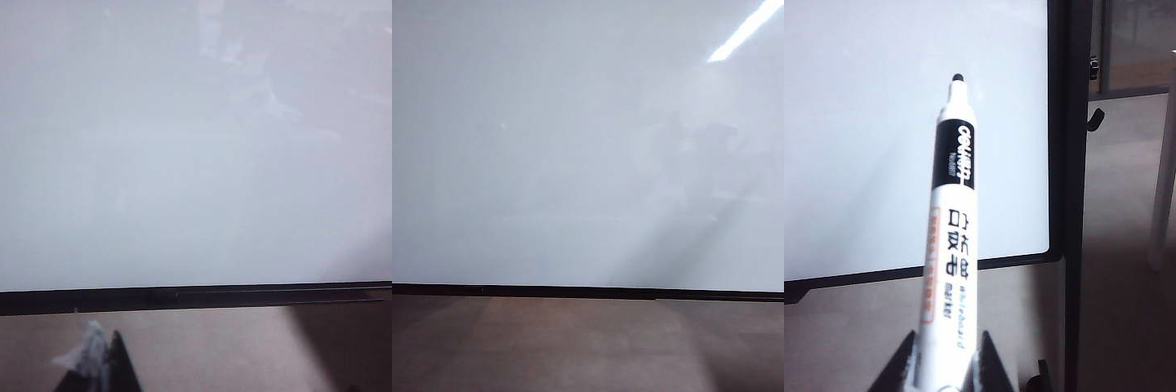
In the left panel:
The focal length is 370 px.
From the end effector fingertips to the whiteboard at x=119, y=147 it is 31.1 cm.
